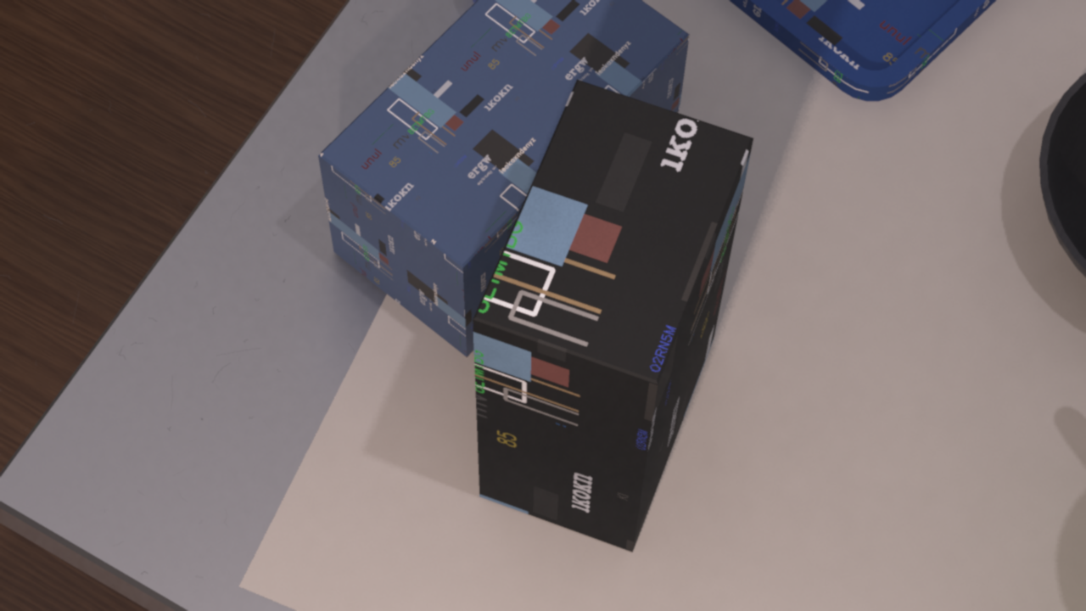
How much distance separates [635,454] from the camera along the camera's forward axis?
73.1cm

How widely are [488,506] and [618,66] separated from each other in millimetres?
170

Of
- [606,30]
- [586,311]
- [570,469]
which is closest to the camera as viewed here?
[586,311]

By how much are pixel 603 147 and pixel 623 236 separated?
32mm

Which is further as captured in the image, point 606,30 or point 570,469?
point 606,30

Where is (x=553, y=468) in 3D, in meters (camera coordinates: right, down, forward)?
(0.004, 0.056, 0.770)

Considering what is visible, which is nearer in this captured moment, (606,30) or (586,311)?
(586,311)

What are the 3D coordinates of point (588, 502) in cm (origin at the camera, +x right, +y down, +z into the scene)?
(1.6, 7.0, 78.7)

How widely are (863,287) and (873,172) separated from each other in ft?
0.169

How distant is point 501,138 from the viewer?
800 mm

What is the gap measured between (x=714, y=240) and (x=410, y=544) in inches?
7.51

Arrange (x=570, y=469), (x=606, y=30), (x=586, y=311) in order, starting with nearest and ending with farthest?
(x=586, y=311) → (x=570, y=469) → (x=606, y=30)

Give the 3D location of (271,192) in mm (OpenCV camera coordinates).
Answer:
(-108, -45, 880)

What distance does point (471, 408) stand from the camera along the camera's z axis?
84.1 centimetres

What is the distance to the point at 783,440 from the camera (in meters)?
0.837

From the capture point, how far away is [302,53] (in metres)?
1.882

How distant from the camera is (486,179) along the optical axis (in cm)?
79.3

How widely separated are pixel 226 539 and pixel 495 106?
188 mm

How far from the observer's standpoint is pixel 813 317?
2.817ft

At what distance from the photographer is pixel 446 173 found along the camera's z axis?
0.794 meters

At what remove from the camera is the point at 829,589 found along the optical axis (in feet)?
2.664

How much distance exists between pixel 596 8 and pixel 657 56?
3.0 centimetres

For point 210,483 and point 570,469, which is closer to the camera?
point 570,469
